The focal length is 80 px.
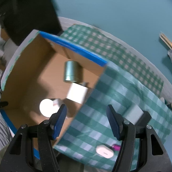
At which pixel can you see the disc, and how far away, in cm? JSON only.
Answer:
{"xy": [46, 108], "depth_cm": 22.9}

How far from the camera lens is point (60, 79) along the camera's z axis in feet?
0.888

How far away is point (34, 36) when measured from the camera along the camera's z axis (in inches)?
12.26

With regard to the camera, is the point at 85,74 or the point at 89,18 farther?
the point at 89,18

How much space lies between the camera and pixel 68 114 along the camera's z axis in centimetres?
25.2

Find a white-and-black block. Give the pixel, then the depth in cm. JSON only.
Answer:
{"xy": [136, 113], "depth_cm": 21.7}

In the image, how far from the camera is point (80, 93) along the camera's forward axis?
0.233m

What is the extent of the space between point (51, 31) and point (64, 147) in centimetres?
114.6

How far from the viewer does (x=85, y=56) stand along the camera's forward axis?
179 mm

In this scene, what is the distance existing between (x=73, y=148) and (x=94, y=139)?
90 millimetres

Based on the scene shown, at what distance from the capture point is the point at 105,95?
0.848ft

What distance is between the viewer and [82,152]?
0.229 meters

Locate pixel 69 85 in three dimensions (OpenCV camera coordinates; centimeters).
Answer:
(-5.3, -0.3, 26.7)

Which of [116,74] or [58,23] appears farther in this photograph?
[58,23]

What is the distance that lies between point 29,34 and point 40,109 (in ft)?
1.386

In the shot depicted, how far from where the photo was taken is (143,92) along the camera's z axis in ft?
0.829

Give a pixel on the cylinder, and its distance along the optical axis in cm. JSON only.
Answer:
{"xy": [70, 73], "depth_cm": 23.0}

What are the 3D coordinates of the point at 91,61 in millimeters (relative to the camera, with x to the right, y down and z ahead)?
(12, -59, 189)

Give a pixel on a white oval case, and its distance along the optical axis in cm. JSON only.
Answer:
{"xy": [104, 152], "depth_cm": 20.2}

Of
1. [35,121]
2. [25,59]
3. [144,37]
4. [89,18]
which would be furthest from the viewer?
[89,18]

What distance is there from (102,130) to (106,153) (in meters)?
0.092
